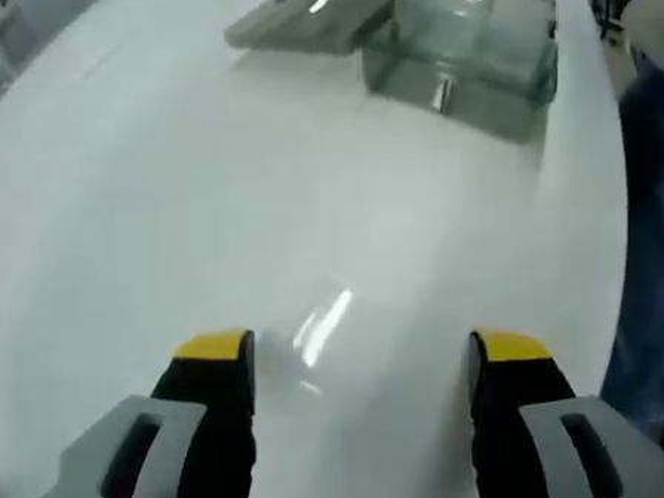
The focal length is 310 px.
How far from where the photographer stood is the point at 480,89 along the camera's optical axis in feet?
0.446

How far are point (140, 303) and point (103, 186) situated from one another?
4.26 inches

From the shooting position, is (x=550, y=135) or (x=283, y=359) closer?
(x=283, y=359)

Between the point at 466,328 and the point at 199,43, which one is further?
the point at 199,43

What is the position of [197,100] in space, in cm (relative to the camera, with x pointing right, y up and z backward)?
(-10.8, 11.1, -20.9)

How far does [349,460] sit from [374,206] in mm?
124

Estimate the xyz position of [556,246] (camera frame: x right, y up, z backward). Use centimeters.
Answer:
(11.7, -0.3, -13.5)

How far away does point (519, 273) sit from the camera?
0.135 m

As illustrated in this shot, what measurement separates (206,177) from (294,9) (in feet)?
0.591

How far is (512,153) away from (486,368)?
133 mm

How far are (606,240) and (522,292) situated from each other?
0.070m

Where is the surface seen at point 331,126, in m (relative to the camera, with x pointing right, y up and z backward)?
(-0.001, 0.074, -0.180)

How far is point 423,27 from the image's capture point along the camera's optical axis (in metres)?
0.166

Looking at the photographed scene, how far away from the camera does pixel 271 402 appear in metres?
0.131

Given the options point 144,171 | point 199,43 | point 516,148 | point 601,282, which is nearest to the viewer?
point 601,282

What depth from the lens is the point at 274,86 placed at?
20.1 cm

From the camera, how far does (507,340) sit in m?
0.094

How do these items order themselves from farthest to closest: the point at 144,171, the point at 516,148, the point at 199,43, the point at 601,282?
1. the point at 199,43
2. the point at 144,171
3. the point at 516,148
4. the point at 601,282

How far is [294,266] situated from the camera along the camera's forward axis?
153mm

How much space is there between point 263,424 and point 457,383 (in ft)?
0.290

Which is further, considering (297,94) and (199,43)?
(199,43)

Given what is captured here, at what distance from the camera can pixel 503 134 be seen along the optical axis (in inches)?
6.20

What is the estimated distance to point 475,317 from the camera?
13.2 cm
